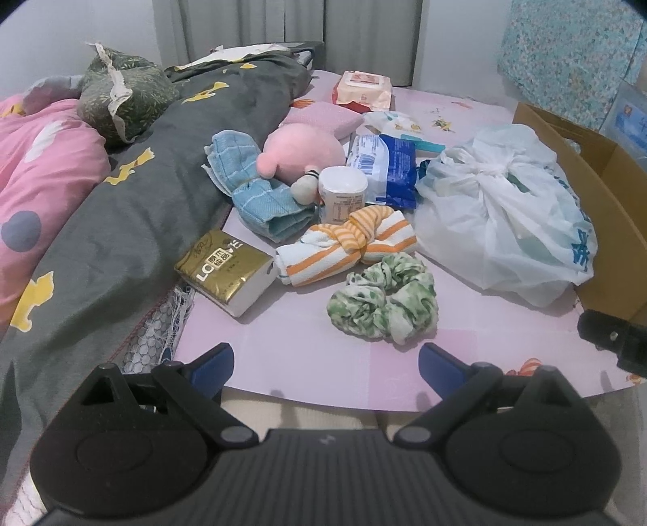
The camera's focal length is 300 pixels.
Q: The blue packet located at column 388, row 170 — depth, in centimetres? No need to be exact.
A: 32 centimetres, roughly.
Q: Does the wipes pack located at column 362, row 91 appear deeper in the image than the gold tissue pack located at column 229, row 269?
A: Yes
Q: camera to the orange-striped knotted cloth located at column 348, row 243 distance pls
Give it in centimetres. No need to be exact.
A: Somewhere near 26 centimetres.
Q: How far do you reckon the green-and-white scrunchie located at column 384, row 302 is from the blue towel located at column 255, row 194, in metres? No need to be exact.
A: Close to 0.16 metres.
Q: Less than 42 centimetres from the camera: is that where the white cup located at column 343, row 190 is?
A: Yes
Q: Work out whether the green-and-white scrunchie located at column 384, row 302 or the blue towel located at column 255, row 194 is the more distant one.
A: The blue towel is deeper.
